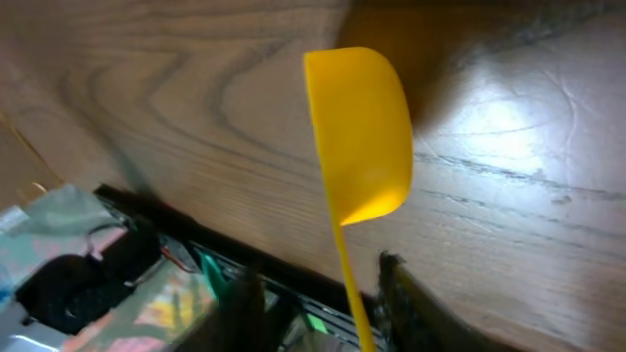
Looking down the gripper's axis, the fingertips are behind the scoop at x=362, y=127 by 2 cm.
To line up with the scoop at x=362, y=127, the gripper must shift right.
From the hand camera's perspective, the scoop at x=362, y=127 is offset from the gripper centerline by 4 cm up.
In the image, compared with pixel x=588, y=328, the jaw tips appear higher.
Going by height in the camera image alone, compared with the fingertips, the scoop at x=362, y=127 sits higher.
